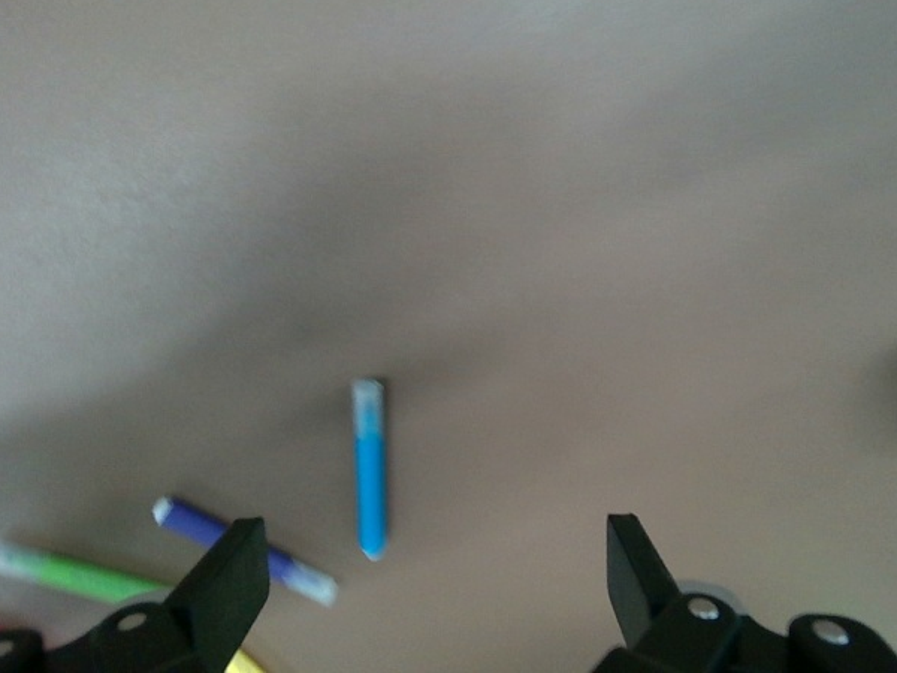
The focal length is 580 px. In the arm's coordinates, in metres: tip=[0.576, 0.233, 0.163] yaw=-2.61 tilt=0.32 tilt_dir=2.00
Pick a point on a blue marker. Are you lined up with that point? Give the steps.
Blue marker: at (368, 389)
Where the gripper would land: (462, 298)
Offset right in the picture ≈ -0.055 m
Offset up in the picture ≈ -0.057 m
Picture right, in the arm's axes = (cos(yaw), sin(yaw)) = (cos(-2.61), sin(-2.61)) = (-0.862, -0.507)
Picture up, in the arm's axes = (-sin(yaw), cos(yaw)) = (0.507, -0.862)
Move = offset right × picture right + offset up × picture up = -0.055 × (-0.862, -0.507) + (-0.057) × (0.507, -0.862) = (0.019, 0.077) m
Goal = tip + move = (0.576, 0.233) + (0.019, 0.077) = (0.595, 0.310) m
Distance to move = √(0.019² + 0.077²) = 0.079 m
Lined up (within 0.02 m)? 0.079 ≥ 0.02, so no
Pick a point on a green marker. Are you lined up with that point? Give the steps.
Green marker: at (32, 564)
Where the gripper would land: (462, 298)
Offset right in the picture ≈ -0.292 m
Offset up in the picture ≈ -0.188 m
Picture right, in the arm's axes = (cos(yaw), sin(yaw)) = (cos(-2.61), sin(-2.61)) = (-0.862, -0.507)
Picture up, in the arm's axes = (-sin(yaw), cos(yaw)) = (0.507, -0.862)
Move = offset right × picture right + offset up × picture up = -0.292 × (-0.862, -0.507) + (-0.188) × (0.507, -0.862) = (0.156, 0.310) m
Goal = tip + move = (0.576, 0.233) + (0.156, 0.310) = (0.732, 0.543) m
Distance to move = √(0.156² + 0.310²) = 0.347 m
Lined up (within 0.02 m)? 0.347 ≥ 0.02, so no
